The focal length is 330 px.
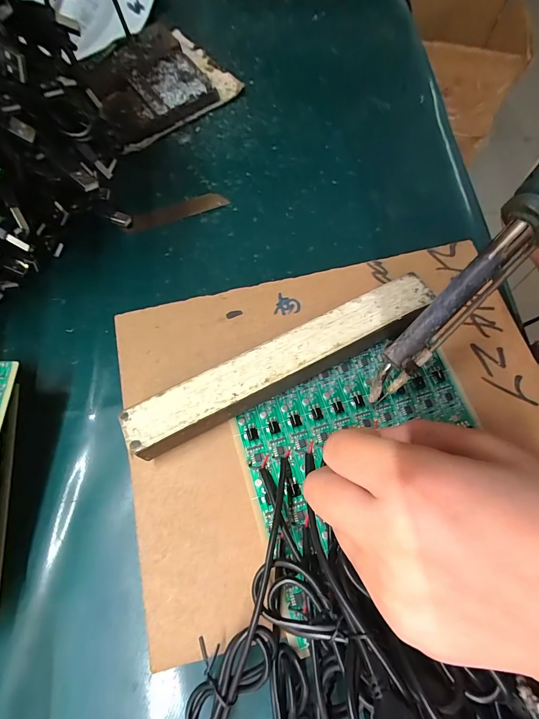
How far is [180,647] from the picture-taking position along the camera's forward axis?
147 mm

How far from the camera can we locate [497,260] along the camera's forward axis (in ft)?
0.496

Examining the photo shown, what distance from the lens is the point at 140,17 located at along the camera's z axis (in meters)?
0.451

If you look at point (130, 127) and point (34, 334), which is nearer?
point (34, 334)

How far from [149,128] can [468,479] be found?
0.405 m

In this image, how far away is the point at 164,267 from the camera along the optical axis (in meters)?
0.297

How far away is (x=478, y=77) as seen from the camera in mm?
896

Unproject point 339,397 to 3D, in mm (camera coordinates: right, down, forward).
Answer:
(44, 26, 197)

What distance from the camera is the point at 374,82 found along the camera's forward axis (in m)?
0.398

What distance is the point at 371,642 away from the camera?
110 mm

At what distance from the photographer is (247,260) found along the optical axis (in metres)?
0.296

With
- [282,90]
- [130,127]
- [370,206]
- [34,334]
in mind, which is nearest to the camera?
[34,334]

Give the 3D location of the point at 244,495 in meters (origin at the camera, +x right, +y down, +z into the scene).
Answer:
(-0.014, 0.079, 0.176)

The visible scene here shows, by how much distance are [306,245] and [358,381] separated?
150 mm

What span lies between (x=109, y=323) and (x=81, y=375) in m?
0.047

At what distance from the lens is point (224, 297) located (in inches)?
9.32

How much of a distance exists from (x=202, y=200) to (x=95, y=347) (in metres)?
0.163

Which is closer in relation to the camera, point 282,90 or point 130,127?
point 130,127

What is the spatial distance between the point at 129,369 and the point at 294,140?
0.289 meters

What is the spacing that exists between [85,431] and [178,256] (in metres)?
0.159

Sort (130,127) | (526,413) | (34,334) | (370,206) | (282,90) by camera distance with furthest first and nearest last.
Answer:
1. (282,90)
2. (130,127)
3. (370,206)
4. (34,334)
5. (526,413)

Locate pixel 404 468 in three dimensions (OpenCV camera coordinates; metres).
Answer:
(0.046, 0.038, 0.103)

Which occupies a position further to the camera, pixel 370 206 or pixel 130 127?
pixel 130 127
